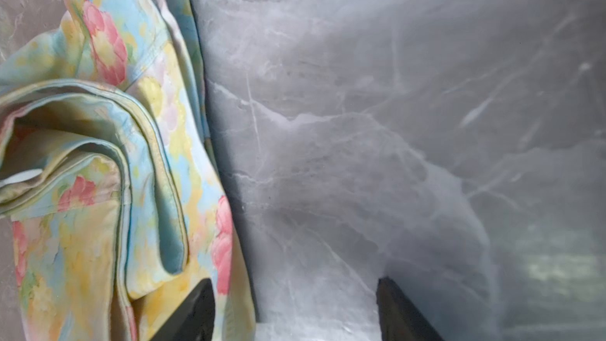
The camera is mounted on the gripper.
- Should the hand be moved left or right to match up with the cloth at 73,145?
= left
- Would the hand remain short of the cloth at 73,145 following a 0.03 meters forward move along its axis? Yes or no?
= yes
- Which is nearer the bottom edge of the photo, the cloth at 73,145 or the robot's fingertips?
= the robot's fingertips
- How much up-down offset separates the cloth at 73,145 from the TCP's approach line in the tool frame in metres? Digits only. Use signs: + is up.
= +0.02
